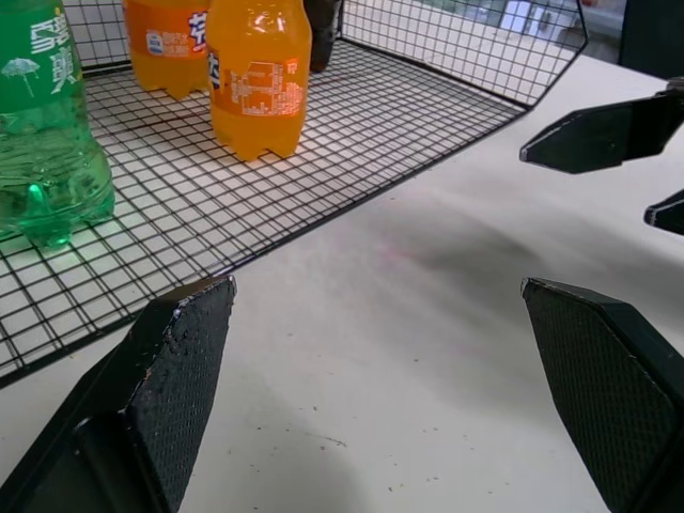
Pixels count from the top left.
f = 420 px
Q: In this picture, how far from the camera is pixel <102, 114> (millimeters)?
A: ~289 millimeters
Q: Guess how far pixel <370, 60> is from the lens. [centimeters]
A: ~45.4 centimeters
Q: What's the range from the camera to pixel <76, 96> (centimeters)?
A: ~17.1 centimeters
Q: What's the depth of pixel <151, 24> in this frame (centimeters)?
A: ~27.7 centimeters
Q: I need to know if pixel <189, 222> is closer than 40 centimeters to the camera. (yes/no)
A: yes
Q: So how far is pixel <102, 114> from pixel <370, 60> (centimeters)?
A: ~28.2 centimeters
